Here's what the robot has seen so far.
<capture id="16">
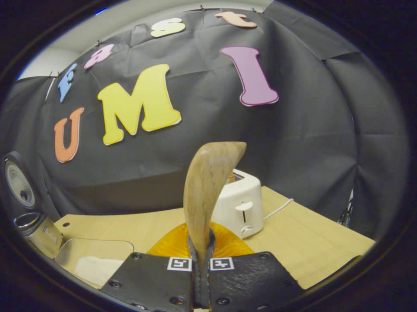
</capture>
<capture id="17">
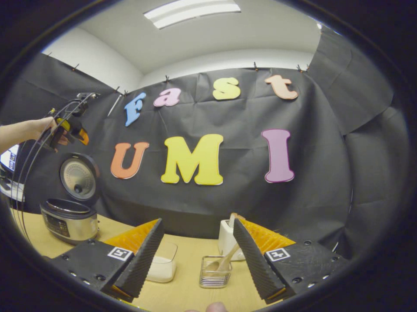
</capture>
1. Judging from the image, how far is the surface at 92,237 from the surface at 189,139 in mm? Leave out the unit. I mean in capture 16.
520
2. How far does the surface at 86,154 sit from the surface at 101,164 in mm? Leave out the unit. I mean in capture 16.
112
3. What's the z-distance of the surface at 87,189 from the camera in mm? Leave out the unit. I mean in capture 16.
458
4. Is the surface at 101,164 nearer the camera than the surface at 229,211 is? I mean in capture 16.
nope
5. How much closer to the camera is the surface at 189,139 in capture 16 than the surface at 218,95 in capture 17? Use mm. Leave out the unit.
478
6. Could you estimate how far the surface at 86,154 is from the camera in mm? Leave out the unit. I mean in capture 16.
457
